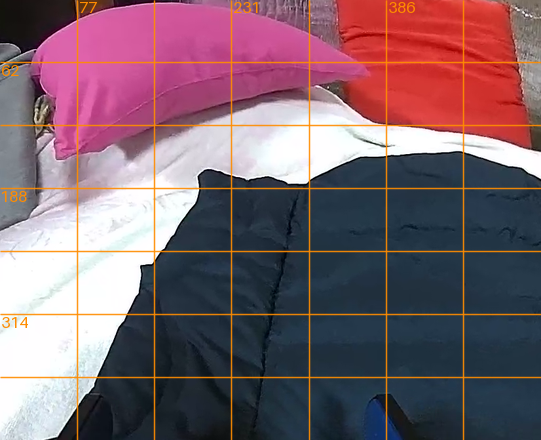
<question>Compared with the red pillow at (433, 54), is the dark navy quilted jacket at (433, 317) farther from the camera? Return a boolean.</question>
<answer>false</answer>
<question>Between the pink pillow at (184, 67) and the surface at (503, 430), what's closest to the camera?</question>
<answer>the surface at (503, 430)</answer>
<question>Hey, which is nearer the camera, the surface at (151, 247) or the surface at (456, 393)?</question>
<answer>the surface at (456, 393)</answer>
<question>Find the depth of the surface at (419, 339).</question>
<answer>about 166 millimeters</answer>
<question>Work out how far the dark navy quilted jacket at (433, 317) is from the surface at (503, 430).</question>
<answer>about 65 millimeters</answer>
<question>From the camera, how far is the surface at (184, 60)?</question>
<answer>about 410 millimeters</answer>
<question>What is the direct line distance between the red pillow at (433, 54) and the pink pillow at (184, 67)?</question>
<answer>about 539 millimeters</answer>
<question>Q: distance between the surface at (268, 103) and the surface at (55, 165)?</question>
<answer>about 308 millimeters</answer>
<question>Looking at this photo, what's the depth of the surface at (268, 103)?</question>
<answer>about 525 millimeters</answer>
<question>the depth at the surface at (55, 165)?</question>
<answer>about 514 millimeters</answer>
